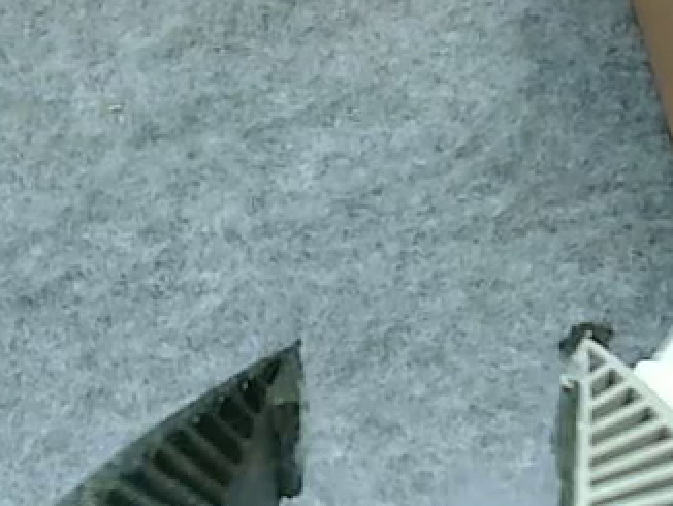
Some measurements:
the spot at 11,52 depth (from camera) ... 23 cm
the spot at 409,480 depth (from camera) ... 18 cm
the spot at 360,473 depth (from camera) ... 19 cm
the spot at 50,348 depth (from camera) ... 20 cm
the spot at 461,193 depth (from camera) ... 20 cm
